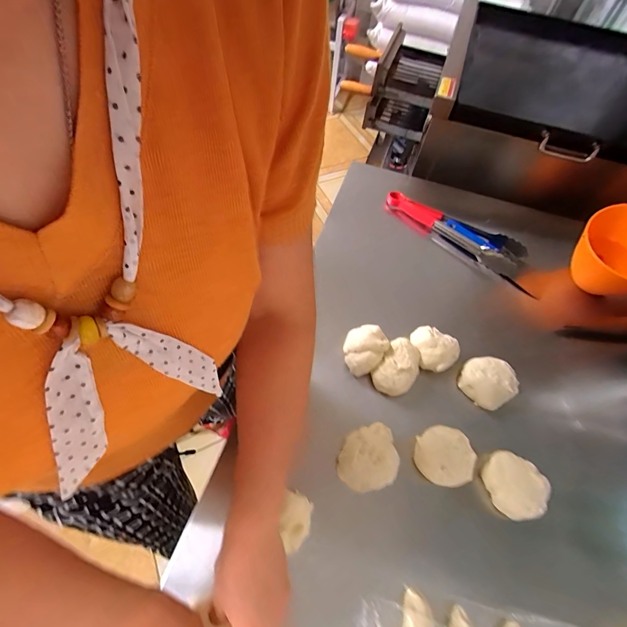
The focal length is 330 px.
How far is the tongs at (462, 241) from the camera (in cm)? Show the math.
Edge pixels: (387, 206), (536, 297)
True span ≈ 36.7 cm
Span in the image = √((536 − 387)² + (297 − 206)²) = 175 px
Depth = focal length × true span ÷ span in the image = 330 × 36.7 ÷ 175 = 69.2 cm
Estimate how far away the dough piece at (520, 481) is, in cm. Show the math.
Edge pixels: (513, 452), (513, 520)
True span ≈ 9.1 cm
Span in the image = 520 − 452 = 68 px
Depth = focal length × true span ÷ span in the image = 330 × 9.1 ÷ 68 = 44.2 cm
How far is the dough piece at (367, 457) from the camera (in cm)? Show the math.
Edge pixels: (367, 425), (367, 492)
True span ≈ 9.0 cm
Span in the image = 492 − 425 = 67 px
Depth = focal length × true span ÷ span in the image = 330 × 9.0 ÷ 67 = 44.3 cm
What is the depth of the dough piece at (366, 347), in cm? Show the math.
Edge pixels: (364, 324), (364, 375)
True span ≈ 8.1 cm
Span in the image = 375 − 324 = 51 px
Depth = focal length × true span ÷ span in the image = 330 × 8.1 ÷ 51 = 52.4 cm
